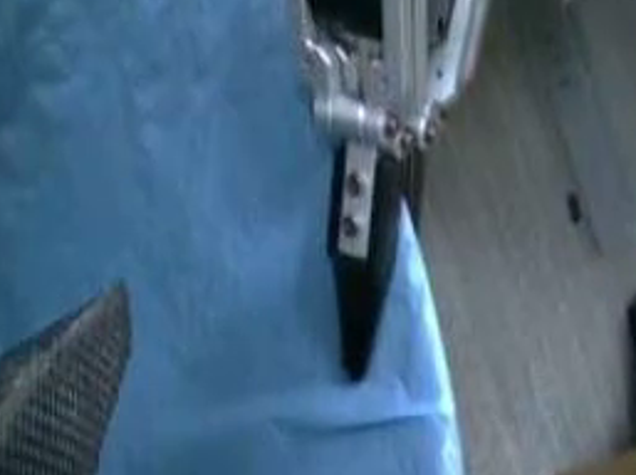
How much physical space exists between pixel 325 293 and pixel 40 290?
9.8cm

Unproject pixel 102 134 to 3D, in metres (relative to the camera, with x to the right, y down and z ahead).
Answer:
(-0.067, -0.024, 0.262)

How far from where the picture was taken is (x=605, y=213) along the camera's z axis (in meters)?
1.444

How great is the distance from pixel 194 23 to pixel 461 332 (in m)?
0.805

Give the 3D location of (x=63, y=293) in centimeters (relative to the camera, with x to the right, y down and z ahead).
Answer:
(-8.7, 1.5, 28.4)

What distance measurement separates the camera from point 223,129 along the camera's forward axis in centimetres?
26.3

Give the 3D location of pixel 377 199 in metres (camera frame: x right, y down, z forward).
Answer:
(0.019, -0.009, 0.247)

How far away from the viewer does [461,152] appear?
110.3cm

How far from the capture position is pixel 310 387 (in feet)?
0.908

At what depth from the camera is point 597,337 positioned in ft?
4.290

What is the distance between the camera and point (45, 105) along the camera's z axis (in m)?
0.256

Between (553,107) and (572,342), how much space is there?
0.321m

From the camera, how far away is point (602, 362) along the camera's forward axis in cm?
130.4

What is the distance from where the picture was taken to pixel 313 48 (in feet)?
0.765

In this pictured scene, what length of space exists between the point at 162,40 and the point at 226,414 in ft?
0.326

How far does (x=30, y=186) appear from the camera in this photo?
0.882 ft

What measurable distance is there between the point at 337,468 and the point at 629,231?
1377mm

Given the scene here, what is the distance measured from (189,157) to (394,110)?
7.2 cm
